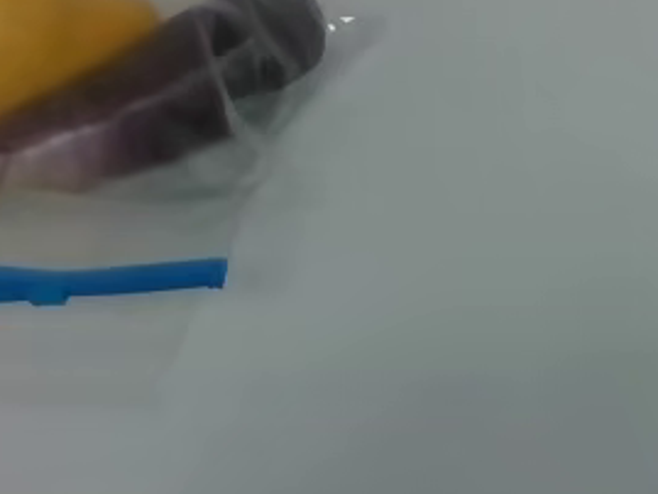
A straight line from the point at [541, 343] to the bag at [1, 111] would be 0.209 m long.
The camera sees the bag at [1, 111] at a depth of 0.544 m.
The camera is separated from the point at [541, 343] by 0.486 m.
